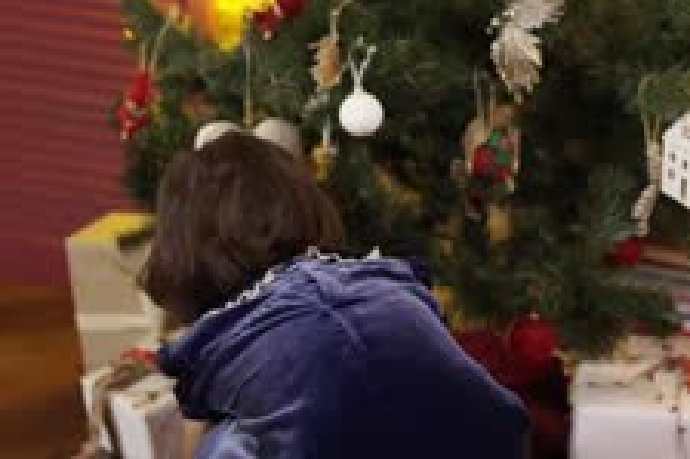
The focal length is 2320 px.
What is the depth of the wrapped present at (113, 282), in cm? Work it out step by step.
Edges: (105, 213), (123, 352)
True size ≈ 22.2 cm
Size in pixels = √((123 - 105)² + (352 - 213)²) = 140 px
Depth = focal length × true size / size in pixels = 2320 × 22.2 / 140 = 367.9 cm
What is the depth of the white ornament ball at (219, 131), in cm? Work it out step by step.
Edges: (193, 146), (242, 126)
True size ≈ 7.1 cm
Size in pixels = √((242 - 193)² + (146 - 126)²) = 53 px
Depth = focal length × true size / size in pixels = 2320 × 7.1 / 53 = 310.8 cm
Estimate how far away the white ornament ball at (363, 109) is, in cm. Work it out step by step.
Edges: (359, 88), (359, 137)
True size ≈ 6.3 cm
Size in pixels = 137 - 88 = 49 px
Depth = focal length × true size / size in pixels = 2320 × 6.3 / 49 = 298.3 cm
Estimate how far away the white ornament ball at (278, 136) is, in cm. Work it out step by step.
Edges: (252, 127), (303, 152)
True size ≈ 7.6 cm
Size in pixels = √((303 - 252)² + (152 - 127)²) = 57 px
Depth = focal length × true size / size in pixels = 2320 × 7.6 / 57 = 309.3 cm
